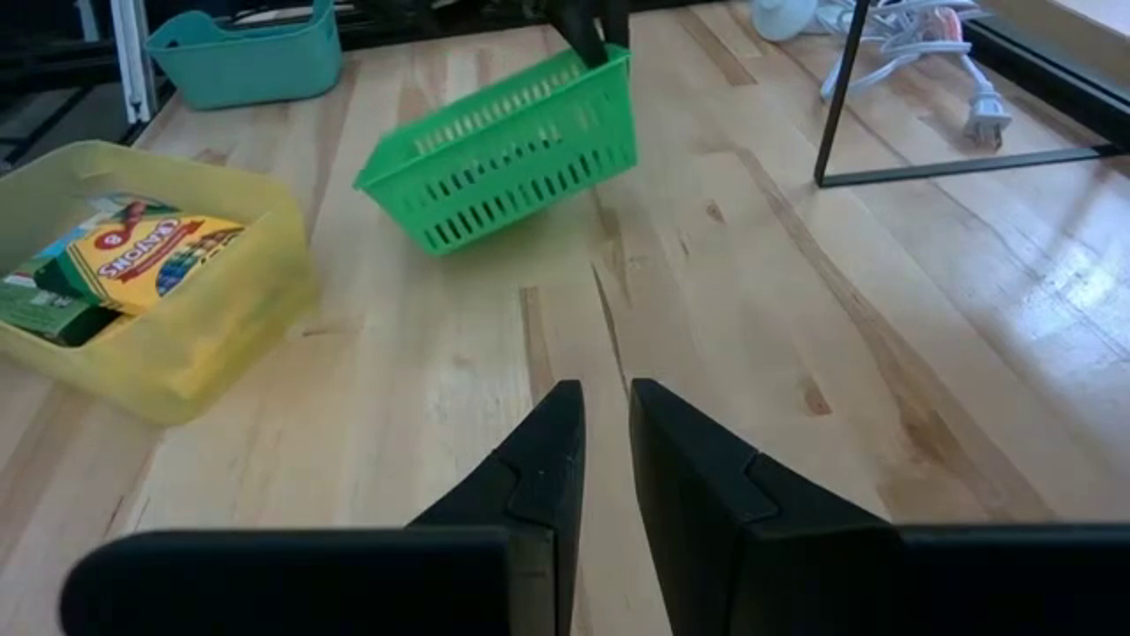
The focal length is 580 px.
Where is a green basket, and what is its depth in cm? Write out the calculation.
Position in the image: (532, 140)
Endpoints: (385, 208), (628, 94)
Size in the image = √((628 − 385)² + (208 − 94)²) = 268 px
Physical size ≈ 13.7 cm
Distance from the camera = focal length × physical size ÷ size in the image = 580 × 13.7 ÷ 268 = 29.6 cm
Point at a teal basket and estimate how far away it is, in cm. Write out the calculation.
Position in the image: (233, 68)
Endpoints: (160, 65), (338, 43)
Size in the image = √((338 − 160)² + (65 − 43)²) = 179 px
Physical size ≈ 14.9 cm
Distance from the camera = focal length × physical size ÷ size in the image = 580 × 14.9 ÷ 179 = 48.3 cm
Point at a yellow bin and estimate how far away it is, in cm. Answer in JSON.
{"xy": [159, 363], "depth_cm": 25.7}
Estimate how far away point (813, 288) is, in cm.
30.9
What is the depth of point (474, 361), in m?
0.292
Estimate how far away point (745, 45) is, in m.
0.537
